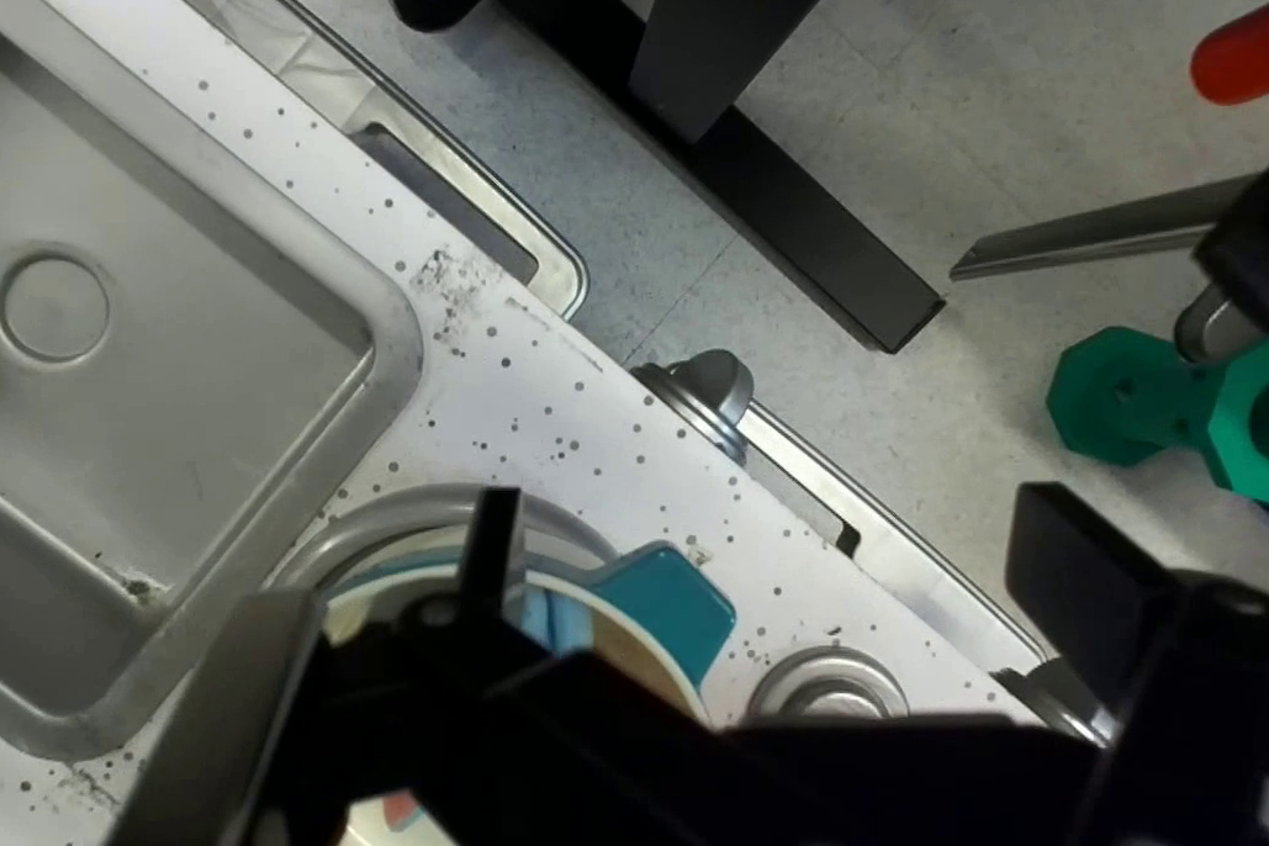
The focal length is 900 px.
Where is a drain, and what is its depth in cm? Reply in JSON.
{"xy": [53, 308], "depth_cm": 33.8}
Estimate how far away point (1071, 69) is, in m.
0.857
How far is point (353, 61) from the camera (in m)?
0.387
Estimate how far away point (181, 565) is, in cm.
34.7
